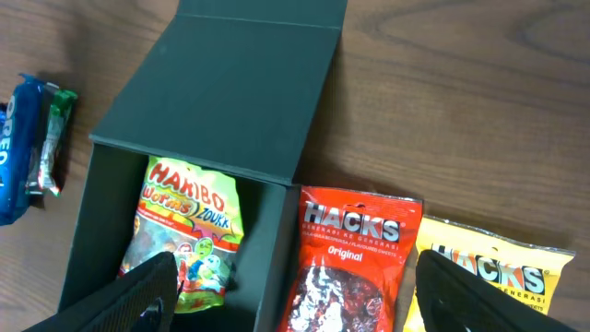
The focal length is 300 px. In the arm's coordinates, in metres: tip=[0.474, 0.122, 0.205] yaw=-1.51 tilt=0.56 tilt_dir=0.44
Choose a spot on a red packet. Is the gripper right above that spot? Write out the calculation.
Red packet: pixel (359, 226)
Where the gripper would land: (339, 220)
Offset right in the image ≈ 0.019 m
Offset up in the image ≈ -0.005 m
Image right, in the arm's axes = (cos(yaw), sin(yaw)) = (cos(-1.51), sin(-1.51)) = (0.061, -0.998)
Image up, in the arm's axes = (-sin(yaw), cos(yaw)) = (0.998, 0.061)
Move = offset right × image right + offset up × image up = 0.019 × (0.061, -0.998) + (-0.005) × (0.998, 0.061) = (-0.004, -0.019) m
Goal = tip + move = (0.474, 0.122) + (-0.004, -0.019) = (0.470, 0.103) m
Length of the move = √((-0.004)² + (-0.019)²) = 0.019 m
Lined up (within 0.02 m)? 0.019 < 0.02, so yes
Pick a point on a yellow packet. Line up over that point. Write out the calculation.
Yellow packet: pixel (517, 266)
Where the gripper would land: (339, 220)
Offset right in the image ≈ 0.150 m
Offset up in the image ≈ -0.035 m
Image right, in the arm's axes = (cos(yaw), sin(yaw)) = (cos(-1.51), sin(-1.51)) = (0.061, -0.998)
Image up, in the arm's axes = (-sin(yaw), cos(yaw)) = (0.998, 0.061)
Move = offset right × image right + offset up × image up = 0.150 × (0.061, -0.998) + (-0.035) × (0.998, 0.061) = (-0.026, -0.152) m
Goal = tip + move = (0.474, 0.122) + (-0.026, -0.152) = (0.448, -0.030) m
Length of the move = √((-0.026)² + (-0.152)²) = 0.154 m
Lined up already (within 0.02 m)? 0.154 ≥ 0.02, so no
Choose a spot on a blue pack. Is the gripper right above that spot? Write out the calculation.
Blue pack: pixel (19, 127)
Where the gripper would land: (339, 220)
Offset right in the image ≈ -0.382 m
Offset up in the image ≈ 0.099 m
Image right, in the arm's axes = (cos(yaw), sin(yaw)) = (cos(-1.51), sin(-1.51)) = (0.061, -0.998)
Image up, in the arm's axes = (-sin(yaw), cos(yaw)) = (0.998, 0.061)
Move = offset right × image right + offset up × image up = -0.382 × (0.061, -0.998) + 0.099 × (0.998, 0.061) = (0.075, 0.387) m
Goal = tip + move = (0.474, 0.122) + (0.075, 0.387) = (0.549, 0.509) m
Length of the move = √(0.075² + 0.387²) = 0.394 m
Lined up (within 0.02 m)? 0.394 ≥ 0.02, so no
